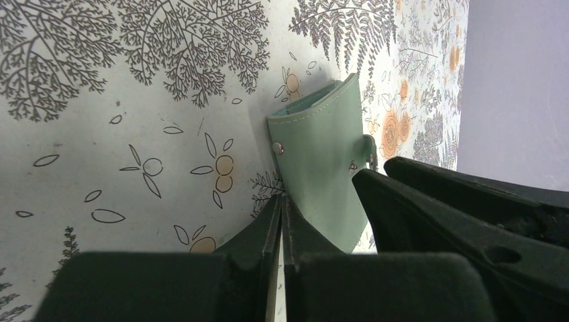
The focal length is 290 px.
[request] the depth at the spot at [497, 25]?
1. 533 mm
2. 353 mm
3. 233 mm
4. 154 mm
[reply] 1.
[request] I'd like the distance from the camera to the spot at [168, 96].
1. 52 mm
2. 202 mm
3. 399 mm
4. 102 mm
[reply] 4.
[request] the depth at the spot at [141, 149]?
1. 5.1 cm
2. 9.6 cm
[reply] 2.
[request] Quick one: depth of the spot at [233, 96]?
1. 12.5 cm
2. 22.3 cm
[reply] 1.
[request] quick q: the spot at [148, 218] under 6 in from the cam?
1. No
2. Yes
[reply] 2.
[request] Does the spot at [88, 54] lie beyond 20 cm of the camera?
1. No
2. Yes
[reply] 1.
